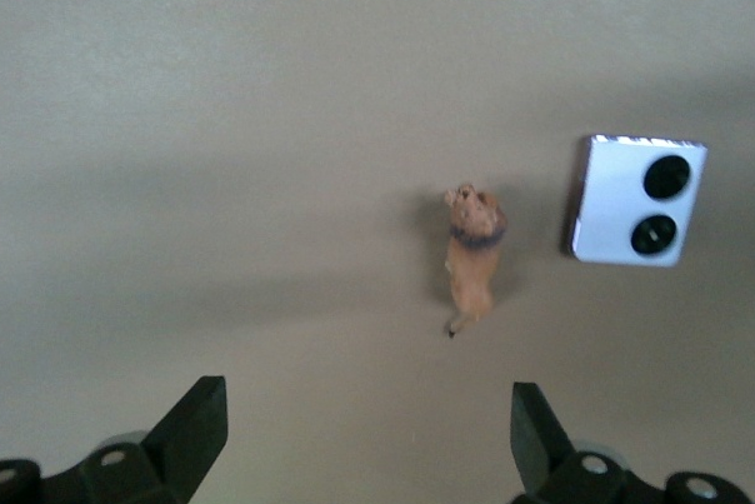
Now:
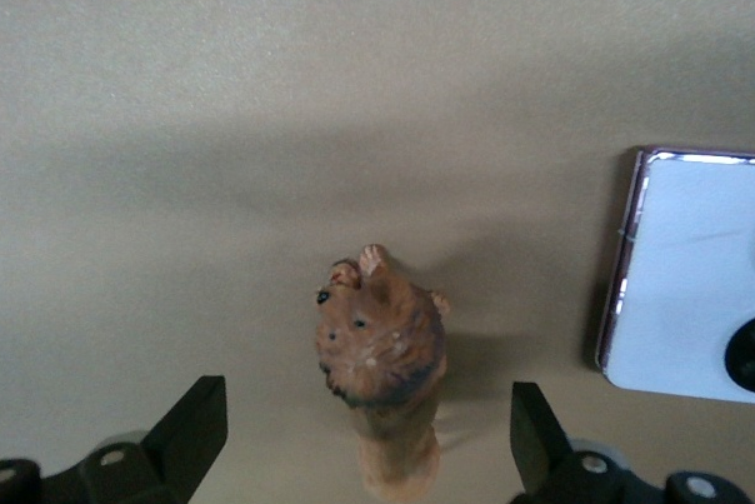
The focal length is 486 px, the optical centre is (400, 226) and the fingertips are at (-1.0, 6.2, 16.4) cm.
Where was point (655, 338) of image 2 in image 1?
[597, 233]
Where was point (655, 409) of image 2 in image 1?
[599, 276]
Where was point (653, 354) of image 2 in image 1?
[597, 240]
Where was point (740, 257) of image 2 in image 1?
[635, 188]
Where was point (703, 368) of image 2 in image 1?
[621, 247]
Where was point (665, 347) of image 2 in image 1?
[602, 237]
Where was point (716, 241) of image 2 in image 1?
[625, 181]
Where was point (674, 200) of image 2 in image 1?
[605, 161]
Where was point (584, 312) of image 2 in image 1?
[562, 219]
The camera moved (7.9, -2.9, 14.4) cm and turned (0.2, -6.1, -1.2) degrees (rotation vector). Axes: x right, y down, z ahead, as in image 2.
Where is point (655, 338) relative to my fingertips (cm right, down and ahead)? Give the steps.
In image 1: (597, 233)
Lens distortion: small
Corrected for the turn = (597, 233) rotated by (-0.2, 6.1, 1.2) degrees = (660, 240)
Shift in y = 240 - 338 = -98 px
Pixels from centre = 240 - 226 = 14 px
Depth = (focal length · move down - pixels from centre · move ahead) / shift = (486 · (-2.9) - 14 · 14.4) / (-98) = (-1409.4 - 201.6) / (-98) = -1611 / (-98) = 16.4 cm
Right of the camera = (x - centre x) · depth / focal length = (655 - 400) · 16.4 / 486 = 8.6 cm
Down from the camera = (y - centre y) · depth / focal length = (338 - 226) · 16.4 / 486 = 3.8 cm
From the fingertips = (right, down, depth) - fingertips = (8.6, 3.8, 16.4) - (-1.0, 6.2, 16.4) = (9.6, -2.4, 0.0) cm
If I closed now, would that point be between the fingertips? no
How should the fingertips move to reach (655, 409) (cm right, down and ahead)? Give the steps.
In image 1: (599, 276)
Lens distortion: small
Corrected for the turn = (599, 276) rotated by (-0.2, 6.1, 1.2) degrees = (661, 285)
Shift in y = 285 - 409 = -124 px
Pixels from centre = 285 - 226 = 59 px
Depth = (focal length · move down - pixels from centre · move ahead) / shift = (486 · (-2.9) - 59 · 14.4) / (-124) = (-1409.4 - 849.6) / (-124) = -2259 / (-124) = 18.2 cm
Right of the camera ≈ 9.7 cm
Down from the camera ≈ 6.9 cm
From the fingertips = (right, down, depth) - fingertips = (9.7, 6.9, 18.2) - (-1.0, 6.2, 16.4) = (10.7, 0.7, 1.8) cm
If I closed now, would that point be between the fingertips? no
